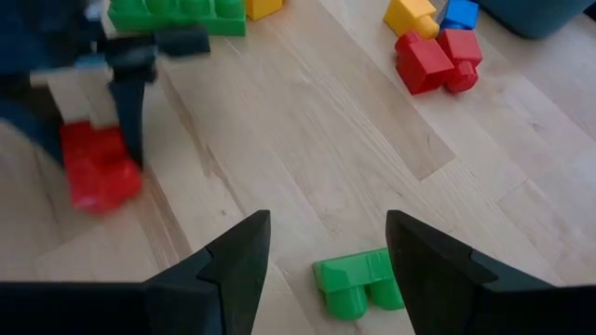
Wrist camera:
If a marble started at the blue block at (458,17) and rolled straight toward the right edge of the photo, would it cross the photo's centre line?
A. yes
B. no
B

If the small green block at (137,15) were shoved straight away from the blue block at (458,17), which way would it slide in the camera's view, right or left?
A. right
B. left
B

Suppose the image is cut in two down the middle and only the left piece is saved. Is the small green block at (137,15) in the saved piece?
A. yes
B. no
A

